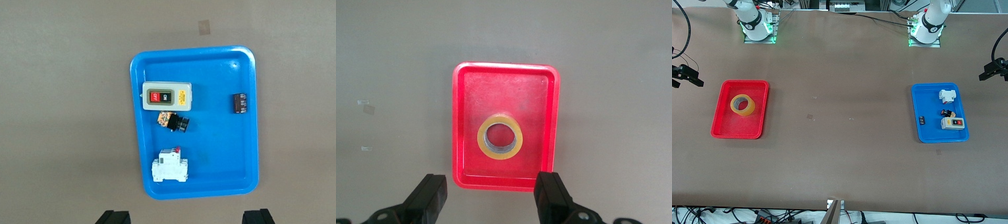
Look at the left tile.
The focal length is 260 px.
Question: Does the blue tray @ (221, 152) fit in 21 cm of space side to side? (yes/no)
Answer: No.

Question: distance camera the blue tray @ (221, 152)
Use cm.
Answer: 60.4 cm.

